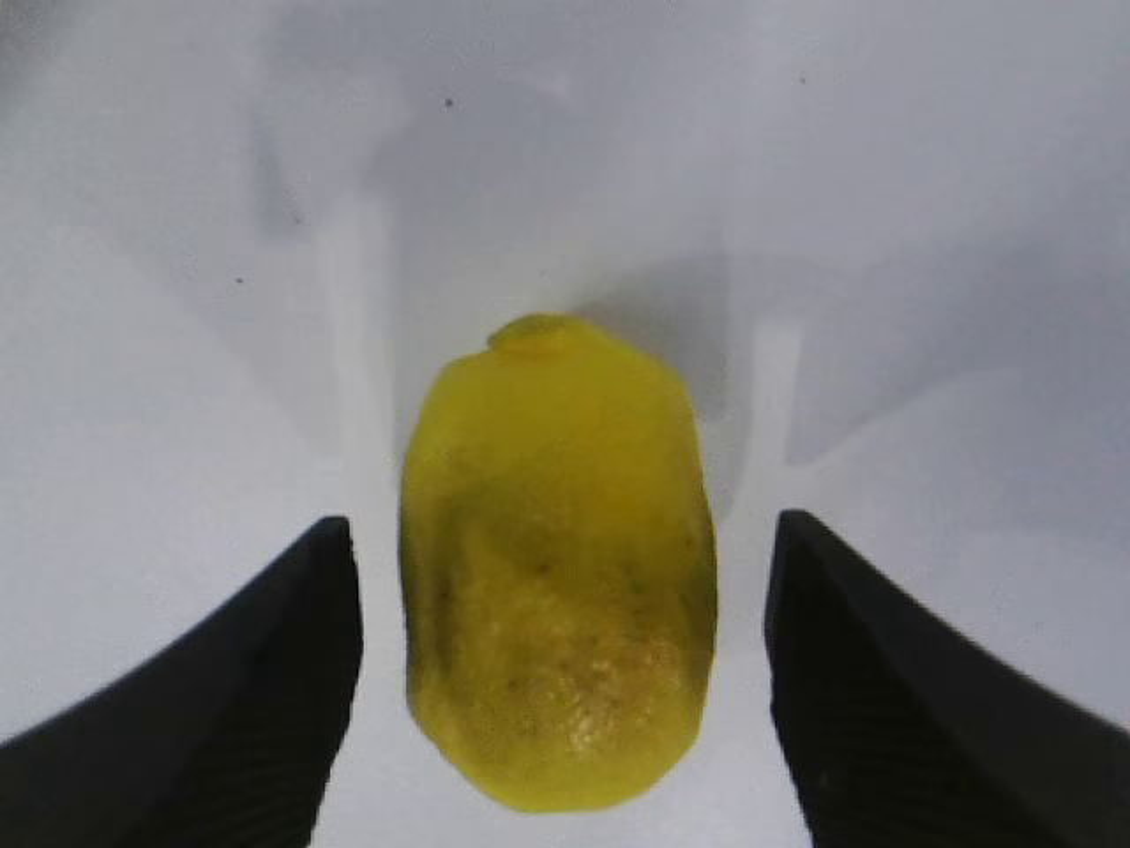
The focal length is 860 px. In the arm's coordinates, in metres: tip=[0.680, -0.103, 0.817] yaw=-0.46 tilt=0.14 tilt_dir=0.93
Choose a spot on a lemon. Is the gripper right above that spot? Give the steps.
Lemon: at (557, 608)
Where the gripper would land: (560, 573)
Offset right in the image ≈ -0.002 m
Offset up in the image ≈ 0.008 m (measured in the arm's xy plane; from this camera angle, the point appears below the landing spot)
Image right, in the arm's axes = (cos(yaw), sin(yaw)) = (cos(-0.46), sin(-0.46)) = (0.896, -0.444)
Image up, in the arm's axes = (-sin(yaw), cos(yaw)) = (0.444, 0.896)
Move = offset right × image right + offset up × image up = -0.002 × (0.896, -0.444) + 0.008 × (0.444, 0.896) = (0.002, 0.008) m
Goal = tip + move = (0.680, -0.103) + (0.002, 0.008) = (0.682, -0.095) m
Distance to move = √(0.002² + 0.008²) = 0.008 m
Lined up (within 0.02 m)? 0.008 < 0.02, so yes
